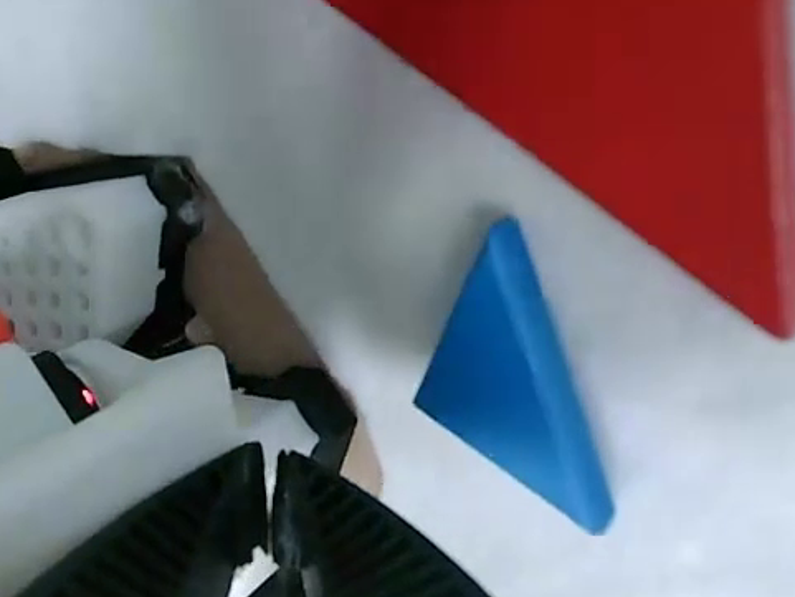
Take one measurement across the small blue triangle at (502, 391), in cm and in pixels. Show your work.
Physical span ≈ 2.4 cm
Opposite edges: (430, 417), (571, 368)
Span in pixels = sqrt((571 - 430)^2 + (417 - 368)^2) = 149 px
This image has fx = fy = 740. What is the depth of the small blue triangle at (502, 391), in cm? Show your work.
Depth = focal length * physical span / span in pixels = 740 * 2.4 / 149 = 11.9 cm
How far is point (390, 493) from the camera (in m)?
0.150
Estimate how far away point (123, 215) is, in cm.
14.7
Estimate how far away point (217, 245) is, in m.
0.154
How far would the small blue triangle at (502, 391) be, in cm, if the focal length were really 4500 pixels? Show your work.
Depth = focal length * physical span / span in pixels = 4500 * 2.4 / 149 = 72.5 cm
